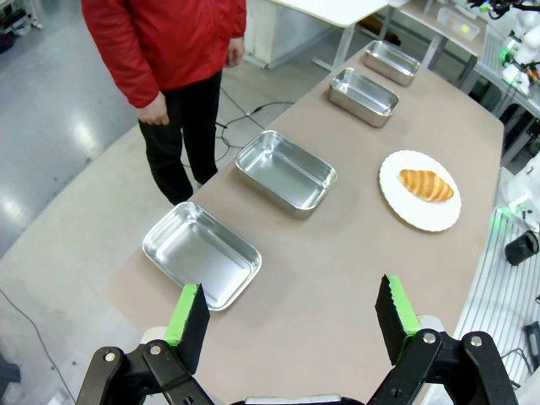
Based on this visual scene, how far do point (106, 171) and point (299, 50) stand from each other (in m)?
1.831

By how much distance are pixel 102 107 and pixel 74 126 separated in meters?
0.251

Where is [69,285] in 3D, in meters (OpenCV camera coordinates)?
(-1.034, 0.403, 1.303)

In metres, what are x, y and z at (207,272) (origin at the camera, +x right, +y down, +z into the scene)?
(-0.112, 0.115, 0.526)

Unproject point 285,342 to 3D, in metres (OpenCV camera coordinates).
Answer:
(0.025, 0.228, 0.483)

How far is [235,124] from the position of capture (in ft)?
6.304

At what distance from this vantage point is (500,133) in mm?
852

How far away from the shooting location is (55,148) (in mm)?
1703

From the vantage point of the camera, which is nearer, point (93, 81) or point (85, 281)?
point (85, 281)

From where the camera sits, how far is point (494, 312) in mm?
682

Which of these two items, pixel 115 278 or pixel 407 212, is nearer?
pixel 115 278

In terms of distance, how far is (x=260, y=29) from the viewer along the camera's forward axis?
197.5 cm

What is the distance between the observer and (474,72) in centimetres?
146.0

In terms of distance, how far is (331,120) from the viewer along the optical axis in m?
0.753

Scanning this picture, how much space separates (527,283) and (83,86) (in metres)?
2.967

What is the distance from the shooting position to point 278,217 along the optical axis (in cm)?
59.9

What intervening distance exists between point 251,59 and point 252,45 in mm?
125

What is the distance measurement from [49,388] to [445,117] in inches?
79.45

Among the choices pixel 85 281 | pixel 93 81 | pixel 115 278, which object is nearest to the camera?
pixel 115 278

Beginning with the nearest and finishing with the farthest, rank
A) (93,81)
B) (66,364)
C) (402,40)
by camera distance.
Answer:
(66,364), (93,81), (402,40)

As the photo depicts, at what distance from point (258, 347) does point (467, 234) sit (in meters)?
0.544

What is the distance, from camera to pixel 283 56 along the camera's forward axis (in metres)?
2.259

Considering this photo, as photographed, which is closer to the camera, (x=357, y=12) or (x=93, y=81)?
(x=357, y=12)
